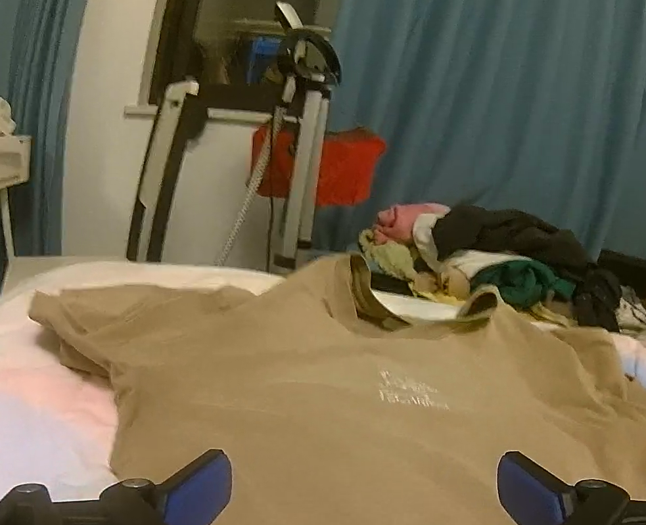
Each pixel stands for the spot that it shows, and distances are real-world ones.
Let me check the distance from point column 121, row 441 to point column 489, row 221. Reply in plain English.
The distance separating point column 121, row 441 and point column 489, row 221 is roughly 1.15 m.
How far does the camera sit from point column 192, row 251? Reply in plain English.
Along the camera's viewing axis, point column 192, row 251 is 1.81 m out.
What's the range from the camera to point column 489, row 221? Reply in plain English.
The distance from the camera to point column 489, row 221 is 1.26 m.
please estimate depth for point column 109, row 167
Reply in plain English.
The estimated depth of point column 109, row 167 from the camera is 1.78 m.
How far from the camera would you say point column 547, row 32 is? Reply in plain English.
The depth of point column 547, row 32 is 1.51 m.
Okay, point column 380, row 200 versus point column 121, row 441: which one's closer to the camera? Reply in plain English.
In this photo, of point column 380, row 200 and point column 121, row 441, the one closer to the camera is point column 121, row 441.
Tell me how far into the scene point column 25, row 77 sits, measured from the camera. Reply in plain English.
From the viewpoint of this photo, point column 25, row 77 is 1.60 m away.
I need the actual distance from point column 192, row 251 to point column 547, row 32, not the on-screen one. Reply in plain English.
The actual distance between point column 192, row 251 and point column 547, row 32 is close to 1.54 m.
